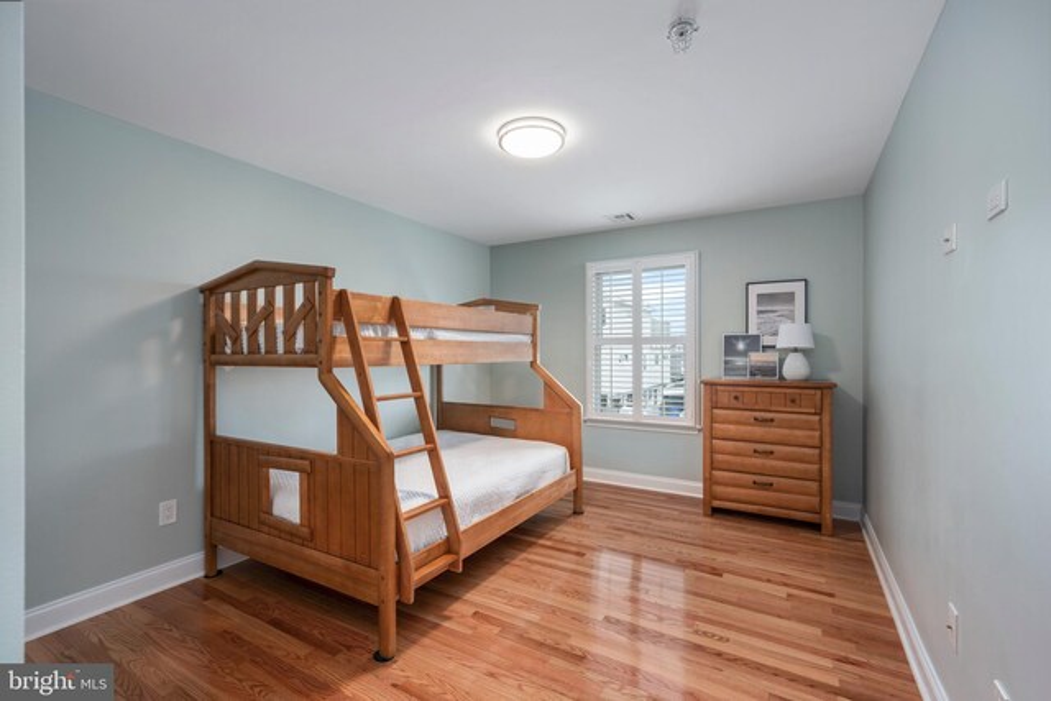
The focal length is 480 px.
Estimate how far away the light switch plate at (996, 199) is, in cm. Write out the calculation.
Opposite edges: (1005, 180), (987, 219)
True size ≈ 10.9 cm
Size in the image = √((1005 − 987)² + (219 − 180)²) = 43 px
Distance = focal length × true size / size in the image = 480 × 10.9 / 43 = 121.7 cm
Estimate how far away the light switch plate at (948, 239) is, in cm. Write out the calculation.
Opposite edges: (950, 225), (950, 253)
True size ≈ 9.4 cm
Size in the image = 253 − 225 = 28 px
Distance = focal length × true size / size in the image = 480 × 9.4 / 28 = 161.1 cm
